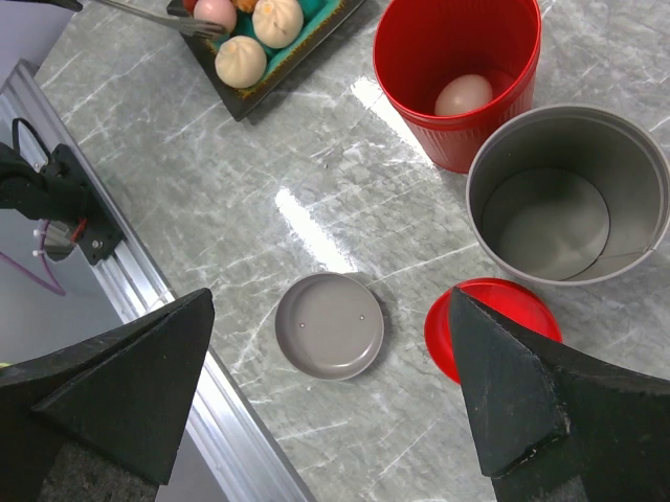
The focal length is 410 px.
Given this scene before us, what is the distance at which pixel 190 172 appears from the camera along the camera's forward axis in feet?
1.751

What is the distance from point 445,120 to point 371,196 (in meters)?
0.179

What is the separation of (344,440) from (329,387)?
2.24 inches

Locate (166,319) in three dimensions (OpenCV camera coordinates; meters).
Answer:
(-0.049, 0.020, 0.113)

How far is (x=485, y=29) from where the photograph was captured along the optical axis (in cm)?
32.7

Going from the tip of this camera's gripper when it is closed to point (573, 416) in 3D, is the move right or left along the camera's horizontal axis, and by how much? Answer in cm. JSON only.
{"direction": "right", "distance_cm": 4.3}

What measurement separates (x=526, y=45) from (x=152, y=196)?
0.477m

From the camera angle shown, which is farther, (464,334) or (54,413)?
(464,334)

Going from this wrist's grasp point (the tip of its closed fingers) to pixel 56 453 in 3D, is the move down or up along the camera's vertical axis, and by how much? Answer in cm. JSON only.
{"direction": "down", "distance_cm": 1.7}

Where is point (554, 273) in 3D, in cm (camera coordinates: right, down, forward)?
(18.7, 2.2, 36.2)

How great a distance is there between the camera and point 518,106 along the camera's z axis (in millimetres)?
280

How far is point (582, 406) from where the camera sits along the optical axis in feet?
0.207

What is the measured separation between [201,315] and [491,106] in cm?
21.1

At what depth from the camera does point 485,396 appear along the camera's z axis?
108mm

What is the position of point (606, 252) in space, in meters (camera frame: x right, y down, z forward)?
(0.221, 0.003, 0.342)

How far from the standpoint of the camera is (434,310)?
365 mm

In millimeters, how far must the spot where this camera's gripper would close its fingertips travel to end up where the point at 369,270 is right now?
286

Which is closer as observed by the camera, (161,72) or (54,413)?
(54,413)

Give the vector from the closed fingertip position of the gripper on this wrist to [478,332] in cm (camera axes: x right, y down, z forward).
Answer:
(4.3, 0.4, -3.6)

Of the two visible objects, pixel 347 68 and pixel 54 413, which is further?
pixel 347 68

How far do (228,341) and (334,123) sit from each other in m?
0.284

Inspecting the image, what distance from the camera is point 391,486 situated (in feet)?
1.348

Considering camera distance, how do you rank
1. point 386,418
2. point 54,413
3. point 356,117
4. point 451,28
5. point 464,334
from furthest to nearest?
point 356,117, point 386,418, point 451,28, point 464,334, point 54,413

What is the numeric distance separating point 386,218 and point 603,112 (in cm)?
23.0

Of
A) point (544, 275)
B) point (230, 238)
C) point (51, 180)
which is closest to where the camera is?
point (544, 275)

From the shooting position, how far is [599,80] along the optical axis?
0.362 meters

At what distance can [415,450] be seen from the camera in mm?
404
